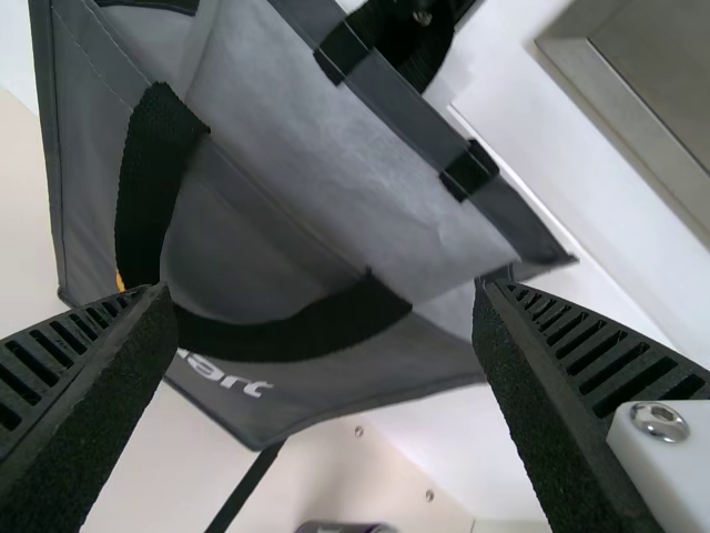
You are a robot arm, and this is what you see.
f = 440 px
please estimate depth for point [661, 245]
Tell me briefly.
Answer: Seen from the camera, point [661, 245] lies at a depth of 43.4 centimeters.
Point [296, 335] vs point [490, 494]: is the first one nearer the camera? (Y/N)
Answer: Y
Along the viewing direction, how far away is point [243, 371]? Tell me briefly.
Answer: The distance between the lens and point [243, 371] is 33.0 centimeters.
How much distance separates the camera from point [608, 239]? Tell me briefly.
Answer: Point [608, 239] appears at a camera distance of 45.7 centimeters.
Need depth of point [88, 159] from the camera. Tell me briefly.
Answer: Along the camera's viewing axis, point [88, 159] is 24.7 centimeters out.
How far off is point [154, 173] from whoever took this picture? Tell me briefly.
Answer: The estimated depth of point [154, 173] from the camera is 19.3 centimeters.
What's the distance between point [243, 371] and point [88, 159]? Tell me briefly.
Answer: The estimated distance from point [88, 159] to point [243, 371] is 17.7 centimeters.
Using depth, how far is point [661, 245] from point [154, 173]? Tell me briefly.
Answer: Taking depth into account, point [661, 245] and point [154, 173] are 46.5 centimeters apart.
